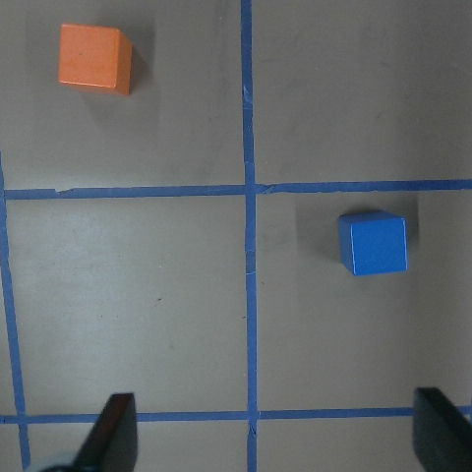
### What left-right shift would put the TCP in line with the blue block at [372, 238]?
right: 0.105 m

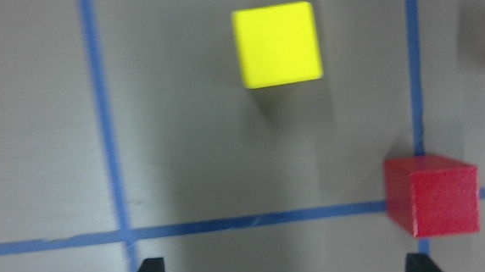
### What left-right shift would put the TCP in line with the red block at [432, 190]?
right: 0.112 m

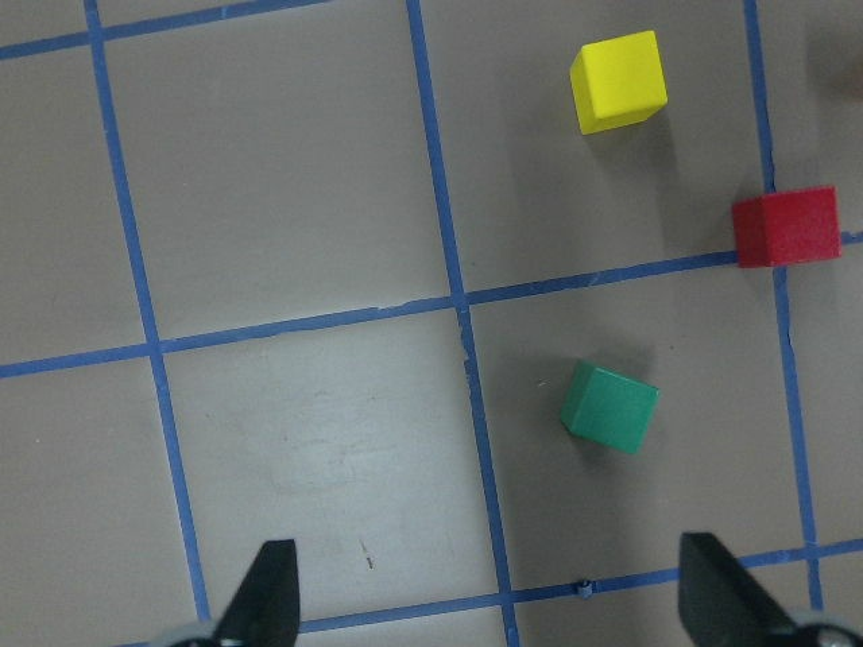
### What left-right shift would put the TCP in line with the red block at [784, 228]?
right: 0.220 m

